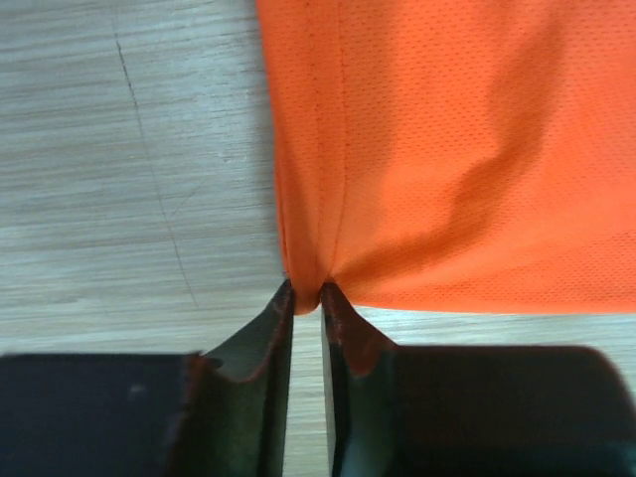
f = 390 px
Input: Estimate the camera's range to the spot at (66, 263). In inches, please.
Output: 5.6
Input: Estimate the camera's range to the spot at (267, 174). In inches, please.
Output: 4.6
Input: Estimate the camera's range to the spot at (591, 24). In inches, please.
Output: 3.5
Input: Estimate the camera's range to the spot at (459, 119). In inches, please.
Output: 4.1
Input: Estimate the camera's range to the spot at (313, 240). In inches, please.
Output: 5.2
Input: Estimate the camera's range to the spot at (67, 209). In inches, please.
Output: 4.9
